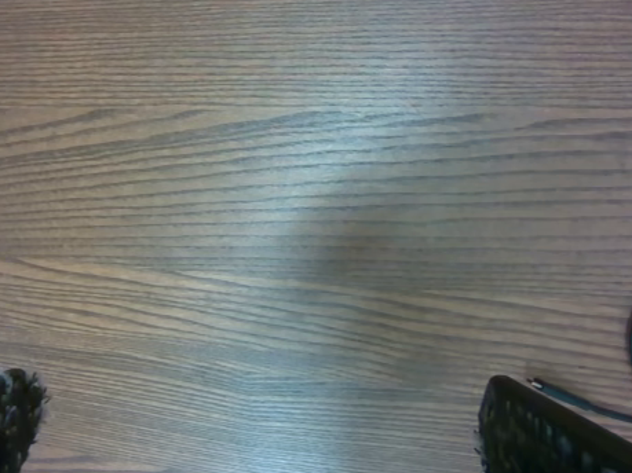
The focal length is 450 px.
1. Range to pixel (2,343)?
approximately 0.349 m
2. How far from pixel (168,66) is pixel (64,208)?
approximately 0.138 m
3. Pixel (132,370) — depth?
approximately 0.342 m
